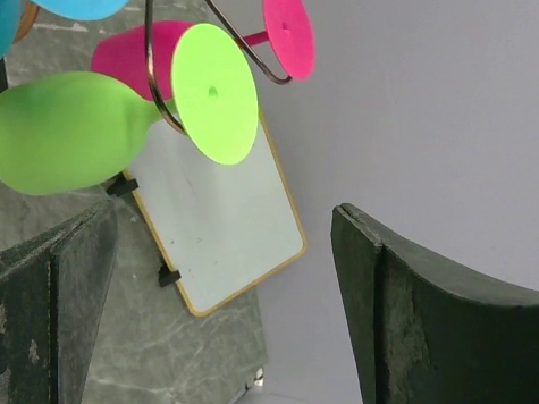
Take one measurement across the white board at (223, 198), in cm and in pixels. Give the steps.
True span ≈ 20.7 cm
Endpoints: (152, 232), (281, 171)
Span in the image = √((281 − 152)² + (232 − 171)²) = 143 px
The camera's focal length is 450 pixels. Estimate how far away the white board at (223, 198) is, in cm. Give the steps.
Depth = focal length × true span / span in the image = 450 × 20.7 / 143 = 65.1 cm
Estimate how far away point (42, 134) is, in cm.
26.4
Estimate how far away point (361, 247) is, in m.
0.111
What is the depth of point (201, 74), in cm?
22.8
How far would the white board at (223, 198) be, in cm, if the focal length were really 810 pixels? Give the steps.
Depth = focal length × true span / span in the image = 810 × 20.7 / 143 = 117.3 cm
